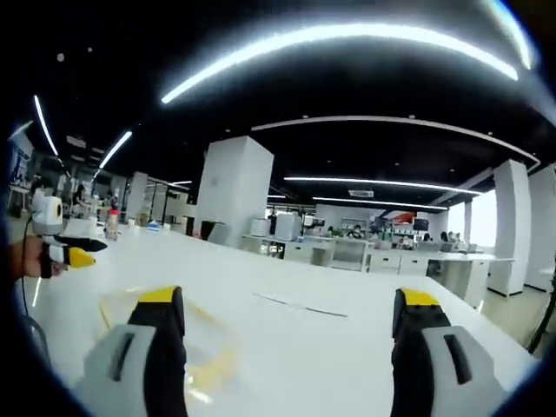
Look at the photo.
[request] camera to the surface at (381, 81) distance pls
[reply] Approximately 1.62 metres.
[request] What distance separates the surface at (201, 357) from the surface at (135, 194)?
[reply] Approximately 7.89 metres.
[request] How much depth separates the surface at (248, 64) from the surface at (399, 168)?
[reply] Approximately 2.18 metres.
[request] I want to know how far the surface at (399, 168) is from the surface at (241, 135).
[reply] Approximately 3.70 metres.
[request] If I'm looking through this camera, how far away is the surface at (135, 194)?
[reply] Approximately 5.33 metres.
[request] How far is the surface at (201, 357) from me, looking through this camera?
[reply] Approximately 0.18 metres.
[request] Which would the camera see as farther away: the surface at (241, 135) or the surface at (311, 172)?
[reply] The surface at (311, 172).
